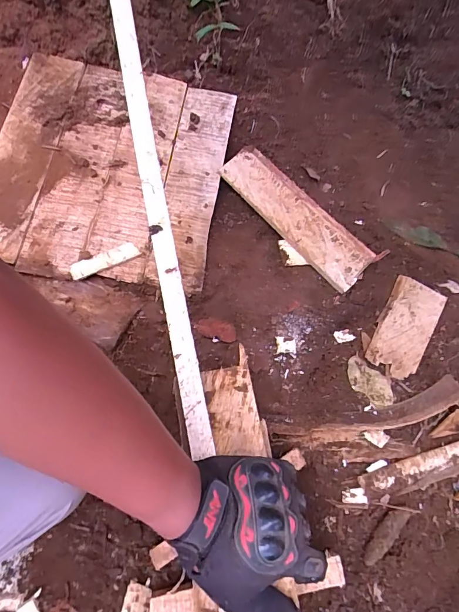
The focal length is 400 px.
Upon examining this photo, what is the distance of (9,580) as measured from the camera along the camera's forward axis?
1.312 feet

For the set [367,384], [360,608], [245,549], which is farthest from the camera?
[367,384]

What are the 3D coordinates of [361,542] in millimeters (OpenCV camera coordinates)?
(145, 259, 434)

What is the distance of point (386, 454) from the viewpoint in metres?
0.491

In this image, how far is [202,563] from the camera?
12.30 inches

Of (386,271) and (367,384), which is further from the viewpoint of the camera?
(386,271)

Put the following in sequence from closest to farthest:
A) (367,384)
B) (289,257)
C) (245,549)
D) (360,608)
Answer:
1. (245,549)
2. (360,608)
3. (367,384)
4. (289,257)

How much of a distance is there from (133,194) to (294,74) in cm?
36.1

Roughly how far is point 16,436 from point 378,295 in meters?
0.533

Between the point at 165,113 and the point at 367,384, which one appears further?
the point at 165,113

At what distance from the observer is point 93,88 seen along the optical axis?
0.692 meters

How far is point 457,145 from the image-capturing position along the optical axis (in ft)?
2.320

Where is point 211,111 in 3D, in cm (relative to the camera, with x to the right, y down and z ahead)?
(-3.2, -34.1, 69.6)

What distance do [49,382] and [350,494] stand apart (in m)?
0.400

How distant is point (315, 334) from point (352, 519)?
0.233 meters

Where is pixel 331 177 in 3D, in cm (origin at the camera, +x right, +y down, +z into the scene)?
(17.7, -22.4, 69.1)

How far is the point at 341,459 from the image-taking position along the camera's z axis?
48.6 centimetres

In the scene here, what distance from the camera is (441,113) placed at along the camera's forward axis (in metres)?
0.708

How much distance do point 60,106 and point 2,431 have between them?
627 mm

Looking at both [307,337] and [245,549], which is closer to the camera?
[245,549]

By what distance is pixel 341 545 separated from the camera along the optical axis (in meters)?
0.434

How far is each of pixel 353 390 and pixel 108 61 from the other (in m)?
0.692

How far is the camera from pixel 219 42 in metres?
0.709
